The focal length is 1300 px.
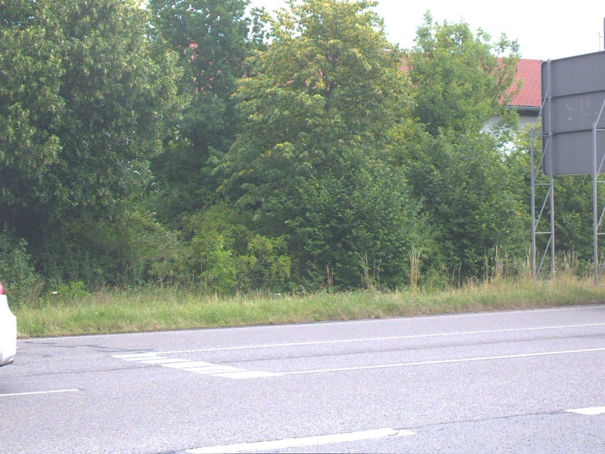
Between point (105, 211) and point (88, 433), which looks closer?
point (88, 433)

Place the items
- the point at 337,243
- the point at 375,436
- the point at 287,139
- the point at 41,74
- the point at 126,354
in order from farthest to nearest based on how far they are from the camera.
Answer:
the point at 287,139, the point at 337,243, the point at 41,74, the point at 126,354, the point at 375,436

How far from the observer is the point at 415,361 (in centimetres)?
1366

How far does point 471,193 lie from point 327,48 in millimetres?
4909

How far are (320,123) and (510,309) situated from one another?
31.9 feet

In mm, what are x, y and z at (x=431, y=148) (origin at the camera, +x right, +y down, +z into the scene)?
(3332, -2016, 33594)

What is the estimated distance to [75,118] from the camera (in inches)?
1073

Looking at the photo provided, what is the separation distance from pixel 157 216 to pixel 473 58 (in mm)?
11078

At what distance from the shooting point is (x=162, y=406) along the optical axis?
1041cm

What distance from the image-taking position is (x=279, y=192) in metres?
31.0

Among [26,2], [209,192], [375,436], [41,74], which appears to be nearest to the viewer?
[375,436]

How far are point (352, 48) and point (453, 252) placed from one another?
5.46 meters

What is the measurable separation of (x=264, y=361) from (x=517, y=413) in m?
5.01

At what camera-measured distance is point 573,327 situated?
18.2m

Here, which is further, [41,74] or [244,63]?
[244,63]

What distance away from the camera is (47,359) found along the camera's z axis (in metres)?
11.6

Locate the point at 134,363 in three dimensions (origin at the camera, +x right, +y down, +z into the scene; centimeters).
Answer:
(-188, 151, 1443)

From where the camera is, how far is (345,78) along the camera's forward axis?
3124cm

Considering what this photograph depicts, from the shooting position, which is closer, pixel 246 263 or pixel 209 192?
pixel 246 263

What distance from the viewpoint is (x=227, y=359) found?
14325 millimetres

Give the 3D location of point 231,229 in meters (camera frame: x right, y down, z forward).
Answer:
(-1.80, 0.06, 32.89)

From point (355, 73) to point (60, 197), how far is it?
919 centimetres

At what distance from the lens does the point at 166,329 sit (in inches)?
769
